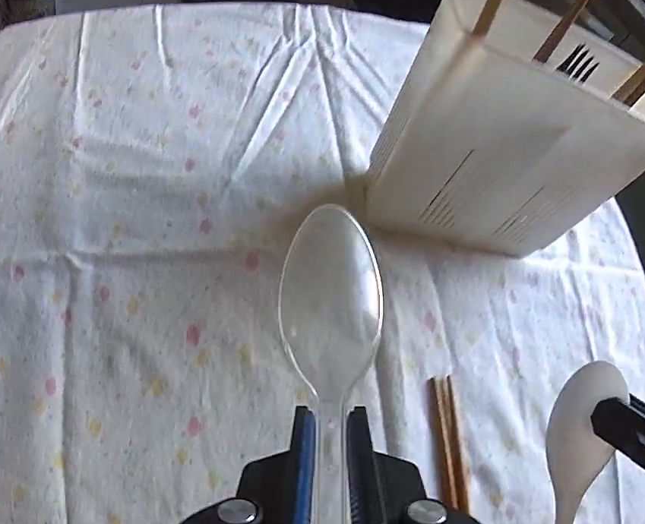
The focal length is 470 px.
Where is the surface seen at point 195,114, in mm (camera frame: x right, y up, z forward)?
(-91, 108, 318)

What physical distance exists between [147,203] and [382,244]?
0.152 m

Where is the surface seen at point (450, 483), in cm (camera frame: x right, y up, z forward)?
(7.3, -12.5, 23.9)

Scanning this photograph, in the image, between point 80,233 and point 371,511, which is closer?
point 371,511

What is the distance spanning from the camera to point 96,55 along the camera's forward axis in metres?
0.329

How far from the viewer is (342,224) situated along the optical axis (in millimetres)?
128

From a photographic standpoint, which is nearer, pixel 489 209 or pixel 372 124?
pixel 489 209

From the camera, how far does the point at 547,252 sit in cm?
33.5

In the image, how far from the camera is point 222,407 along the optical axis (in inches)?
9.25

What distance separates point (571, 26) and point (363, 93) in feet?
0.620

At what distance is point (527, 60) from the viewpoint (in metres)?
0.170

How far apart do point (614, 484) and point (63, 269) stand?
396 mm

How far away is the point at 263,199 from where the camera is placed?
0.973 ft

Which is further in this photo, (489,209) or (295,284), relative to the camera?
(489,209)

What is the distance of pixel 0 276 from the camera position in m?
0.234

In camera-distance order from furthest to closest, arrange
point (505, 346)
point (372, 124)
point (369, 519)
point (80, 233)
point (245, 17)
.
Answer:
point (245, 17) > point (372, 124) > point (505, 346) > point (80, 233) > point (369, 519)

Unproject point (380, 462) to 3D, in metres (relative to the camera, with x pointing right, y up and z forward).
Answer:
(0.012, -0.042, 0.092)

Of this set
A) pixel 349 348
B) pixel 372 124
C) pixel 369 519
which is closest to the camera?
pixel 369 519

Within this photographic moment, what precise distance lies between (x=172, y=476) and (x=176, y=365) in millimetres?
60

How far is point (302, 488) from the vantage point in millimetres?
85

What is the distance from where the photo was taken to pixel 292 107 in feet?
1.112

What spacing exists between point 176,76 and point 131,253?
157 millimetres

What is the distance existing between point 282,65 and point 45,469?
0.332 meters
